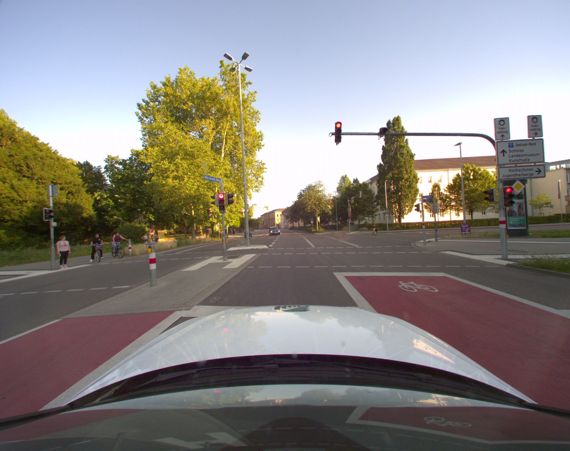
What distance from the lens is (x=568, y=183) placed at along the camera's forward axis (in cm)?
4538

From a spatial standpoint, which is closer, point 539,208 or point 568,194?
point 539,208

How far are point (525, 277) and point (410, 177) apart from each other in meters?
36.3

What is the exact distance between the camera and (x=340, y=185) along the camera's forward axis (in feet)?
178

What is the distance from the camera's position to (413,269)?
732cm

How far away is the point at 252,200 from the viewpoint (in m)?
42.5

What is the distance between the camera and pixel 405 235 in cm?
2440

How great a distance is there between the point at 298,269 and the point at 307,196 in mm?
36565

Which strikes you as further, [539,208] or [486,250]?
[539,208]

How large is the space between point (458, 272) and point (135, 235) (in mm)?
36201

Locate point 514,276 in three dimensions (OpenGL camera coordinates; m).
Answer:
(6.64, -1.50, -6.26)

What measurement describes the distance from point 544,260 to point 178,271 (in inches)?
495

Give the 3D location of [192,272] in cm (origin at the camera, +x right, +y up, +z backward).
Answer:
(-349, -172, -776)

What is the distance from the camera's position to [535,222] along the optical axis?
115ft

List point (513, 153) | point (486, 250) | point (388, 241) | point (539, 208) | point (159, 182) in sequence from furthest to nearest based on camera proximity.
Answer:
point (539, 208) → point (159, 182) → point (388, 241) → point (486, 250) → point (513, 153)

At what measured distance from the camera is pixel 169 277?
7256 mm

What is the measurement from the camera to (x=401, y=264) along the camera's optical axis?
27.2ft

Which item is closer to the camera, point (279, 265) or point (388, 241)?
point (279, 265)

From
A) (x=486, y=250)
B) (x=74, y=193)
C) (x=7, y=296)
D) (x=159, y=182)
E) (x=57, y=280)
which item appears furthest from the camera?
(x=74, y=193)

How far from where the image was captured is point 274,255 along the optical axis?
439 inches

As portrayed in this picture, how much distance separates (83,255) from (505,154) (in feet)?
92.1

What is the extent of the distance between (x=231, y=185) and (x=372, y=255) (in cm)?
3095

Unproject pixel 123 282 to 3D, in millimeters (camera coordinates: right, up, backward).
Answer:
(-5394, -1865, -6965)
